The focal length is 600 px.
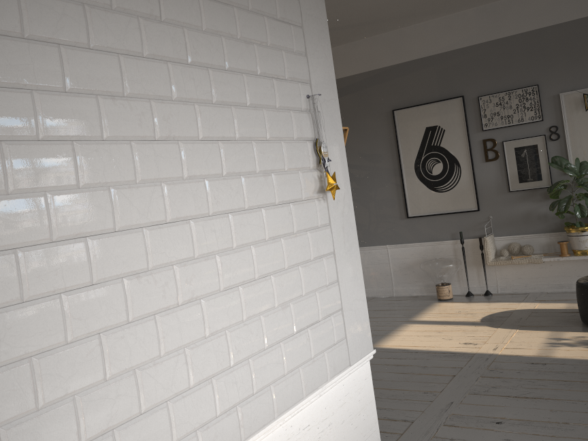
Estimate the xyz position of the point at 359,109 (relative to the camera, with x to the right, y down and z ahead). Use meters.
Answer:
(0.77, -1.30, 7.02)

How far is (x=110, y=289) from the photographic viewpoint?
5.00 feet

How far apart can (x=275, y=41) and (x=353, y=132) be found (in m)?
4.88

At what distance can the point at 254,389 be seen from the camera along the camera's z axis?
2.00 meters

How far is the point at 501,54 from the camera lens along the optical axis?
6.14 meters

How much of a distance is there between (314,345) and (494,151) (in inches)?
180

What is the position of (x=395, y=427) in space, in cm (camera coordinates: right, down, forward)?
(56, 113, 337)

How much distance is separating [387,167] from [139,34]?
546cm

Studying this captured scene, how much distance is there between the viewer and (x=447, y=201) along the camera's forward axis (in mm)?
6585

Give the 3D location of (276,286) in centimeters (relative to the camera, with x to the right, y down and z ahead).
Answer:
(-6, 24, 215)

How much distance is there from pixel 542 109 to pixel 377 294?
108 inches

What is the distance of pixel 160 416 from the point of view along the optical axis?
5.36 ft

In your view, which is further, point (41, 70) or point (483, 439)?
point (483, 439)

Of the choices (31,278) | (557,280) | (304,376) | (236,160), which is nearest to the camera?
(31,278)

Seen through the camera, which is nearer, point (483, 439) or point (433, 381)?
point (483, 439)

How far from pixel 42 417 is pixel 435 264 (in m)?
5.36

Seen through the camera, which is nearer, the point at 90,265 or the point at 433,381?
the point at 90,265

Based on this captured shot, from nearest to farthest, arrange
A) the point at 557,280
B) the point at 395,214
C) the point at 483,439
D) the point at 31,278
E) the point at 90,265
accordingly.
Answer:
the point at 31,278
the point at 90,265
the point at 483,439
the point at 557,280
the point at 395,214

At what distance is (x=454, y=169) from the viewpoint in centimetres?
651

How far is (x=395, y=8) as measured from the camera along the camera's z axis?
19.1 feet

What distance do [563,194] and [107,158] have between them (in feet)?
17.9

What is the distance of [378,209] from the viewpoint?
278 inches

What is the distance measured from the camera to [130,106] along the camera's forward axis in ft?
5.36
